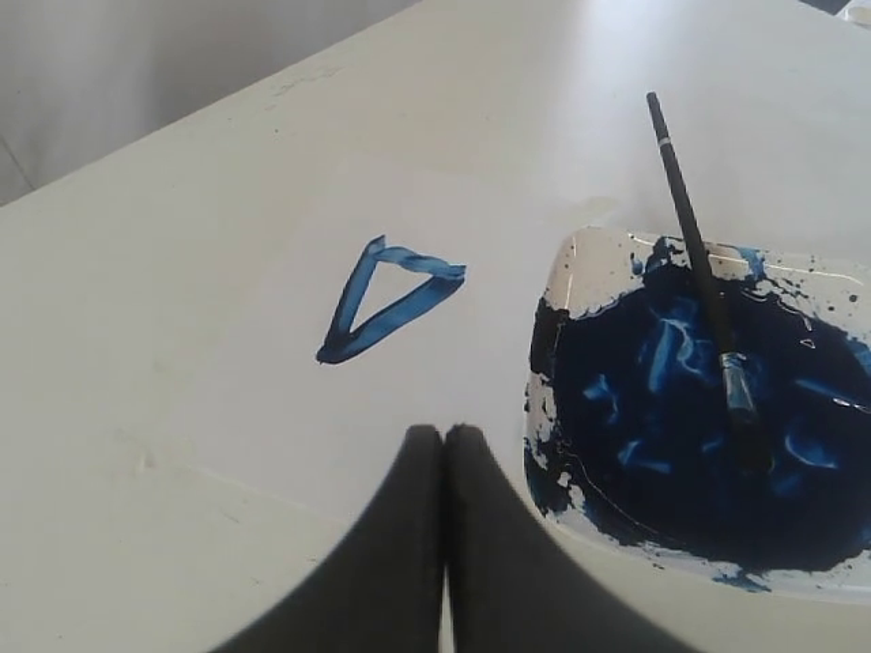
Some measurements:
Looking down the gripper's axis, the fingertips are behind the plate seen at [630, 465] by 23.2 cm.
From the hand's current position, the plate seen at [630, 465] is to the right.
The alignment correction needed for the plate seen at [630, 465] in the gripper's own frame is 11.4 cm to the right and 15.8 cm down.
